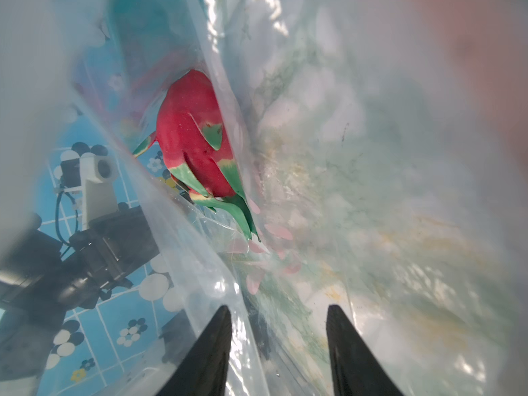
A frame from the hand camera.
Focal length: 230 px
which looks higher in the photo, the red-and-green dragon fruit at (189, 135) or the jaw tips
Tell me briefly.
The red-and-green dragon fruit at (189, 135) is higher in the photo.
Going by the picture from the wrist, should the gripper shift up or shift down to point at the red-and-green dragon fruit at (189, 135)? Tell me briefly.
Looks like up.
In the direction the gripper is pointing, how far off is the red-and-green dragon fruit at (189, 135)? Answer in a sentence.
I'd say 146 mm.
